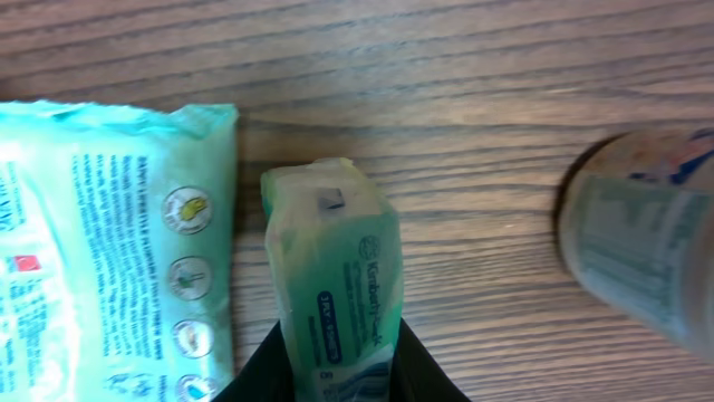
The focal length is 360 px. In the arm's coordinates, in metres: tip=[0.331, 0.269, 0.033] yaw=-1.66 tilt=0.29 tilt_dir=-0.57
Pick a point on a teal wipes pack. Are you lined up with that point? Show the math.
Teal wipes pack: at (112, 246)
Spot straight below the gripper: (353, 332)
Gap right in the picture: about -0.063 m
Gap up in the picture: about 0.022 m
Picture right, in the arm's axes = (cos(yaw), sin(yaw)) = (cos(-1.66), sin(-1.66)) = (-0.089, -0.996)
Picture up, in the arm's axes = (-sin(yaw), cos(yaw)) = (0.996, -0.089)
Move = gap right * picture right + gap up * picture up = -0.063 * (-0.089, -0.996) + 0.022 * (0.996, -0.089) = (0.028, 0.061) m
New position = tip + move = (0.331, 0.269) + (0.028, 0.061) = (0.359, 0.330) m
Distance to move = sqrt(0.028^2 + 0.061^2) = 0.067 m
Lined up (within 0.02 m)? 0.067 >= 0.02, so no
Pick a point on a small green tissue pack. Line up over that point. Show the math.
Small green tissue pack: at (335, 268)
Spot straight below the gripper: (353, 332)
Gap right in the picture: about -0.006 m
Gap up in the picture: about 0.026 m
Picture right, in the arm's axes = (cos(yaw), sin(yaw)) = (cos(-1.66), sin(-1.66)) = (-0.089, -0.996)
Picture up, in the arm's axes = (-sin(yaw), cos(yaw)) = (0.996, -0.089)
Move = gap right * picture right + gap up * picture up = -0.006 * (-0.089, -0.996) + 0.026 * (0.996, -0.089) = (0.026, 0.004) m
New position = tip + move = (0.331, 0.269) + (0.026, 0.004) = (0.357, 0.273) m
Distance to move = sqrt(0.026^2 + 0.004^2) = 0.026 m
Lined up before the move (within 0.02 m)? 0.026 >= 0.02, so no
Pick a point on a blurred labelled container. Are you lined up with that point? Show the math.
Blurred labelled container: at (647, 246)
Spot straight below the gripper: (353, 332)
Gap right in the picture: about 0.079 m
Gap up in the picture: about 0.022 m
Picture right, in the arm's axes = (cos(yaw), sin(yaw)) = (cos(-1.66), sin(-1.66)) = (-0.089, -0.996)
Picture up, in the arm's axes = (-sin(yaw), cos(yaw)) = (0.996, -0.089)
Move = gap right * picture right + gap up * picture up = 0.079 * (-0.089, -0.996) + 0.022 * (0.996, -0.089) = (0.015, -0.081) m
New position = tip + move = (0.331, 0.269) + (0.015, -0.081) = (0.346, 0.188) m
Distance to move = sqrt(0.015^2 + (-0.081)^2) = 0.082 m
Lined up (within 0.02 m)? 0.082 >= 0.02, so no
